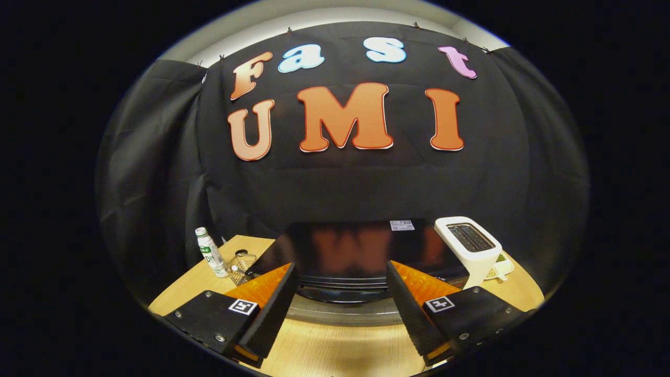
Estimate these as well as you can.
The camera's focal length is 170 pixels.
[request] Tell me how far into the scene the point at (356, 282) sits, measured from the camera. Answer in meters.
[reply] 0.178
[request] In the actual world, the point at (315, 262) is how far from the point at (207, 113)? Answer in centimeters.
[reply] 98.7
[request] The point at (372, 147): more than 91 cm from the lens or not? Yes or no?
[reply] no
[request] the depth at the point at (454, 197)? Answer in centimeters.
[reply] 56.6
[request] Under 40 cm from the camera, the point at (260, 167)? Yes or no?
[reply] no
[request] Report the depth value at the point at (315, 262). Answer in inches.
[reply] 8.8
